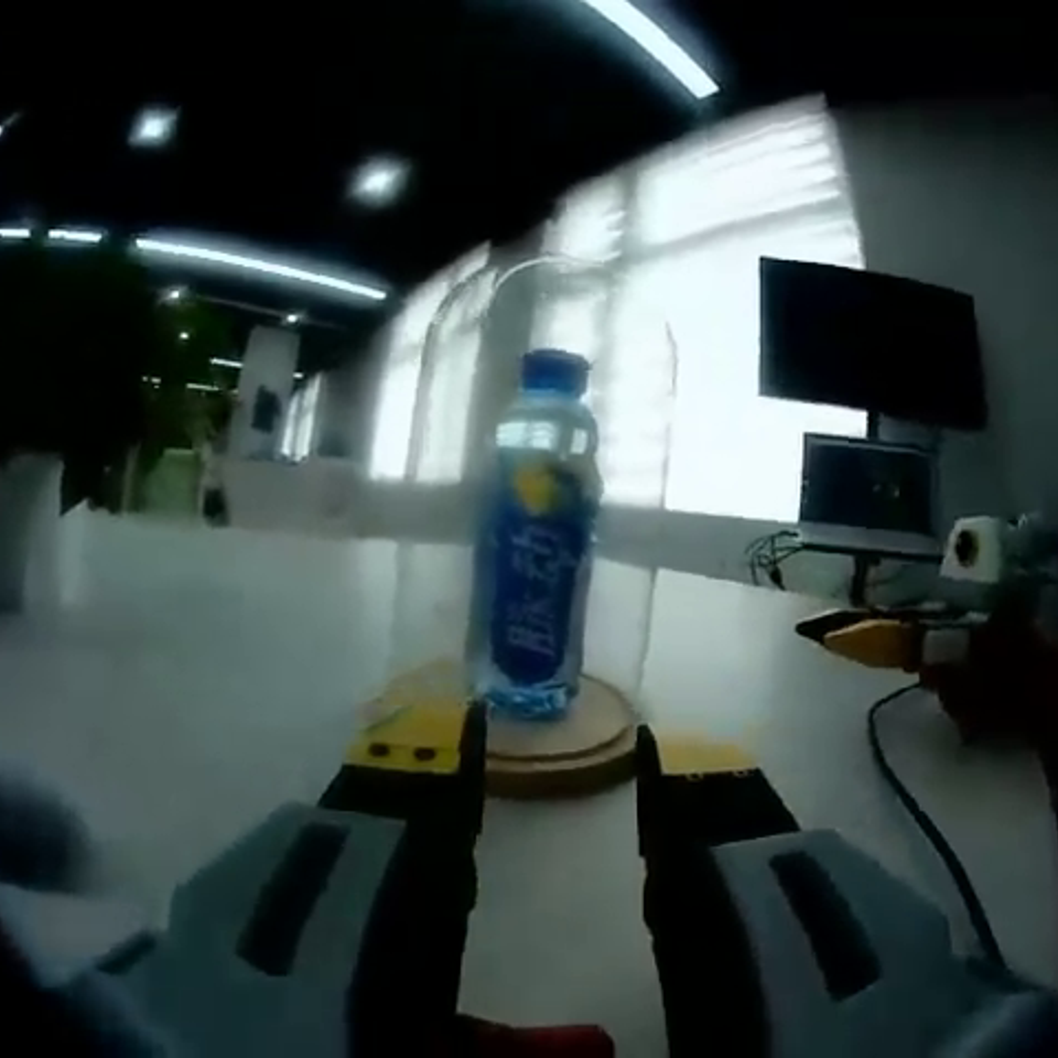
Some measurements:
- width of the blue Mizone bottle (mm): 57
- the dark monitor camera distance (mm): 928
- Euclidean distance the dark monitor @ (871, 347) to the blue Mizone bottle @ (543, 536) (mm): 1092
